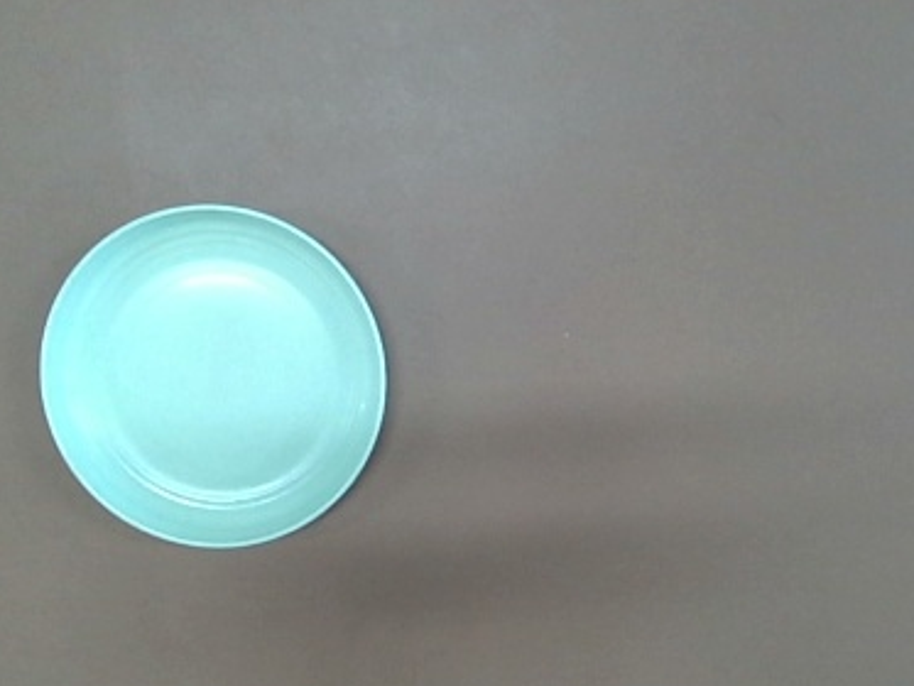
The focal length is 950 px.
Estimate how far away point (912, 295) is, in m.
0.547
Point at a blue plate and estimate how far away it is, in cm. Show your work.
Pixel: (214, 354)
Edges: (42, 377), (385, 377)
Size in pixels = 385 - 42 = 343 px
True size ≈ 19.7 cm
Depth = focal length · true size / size in pixels = 950 · 19.7 / 343 = 54.6 cm
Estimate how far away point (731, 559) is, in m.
0.576
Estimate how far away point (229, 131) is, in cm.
54.2
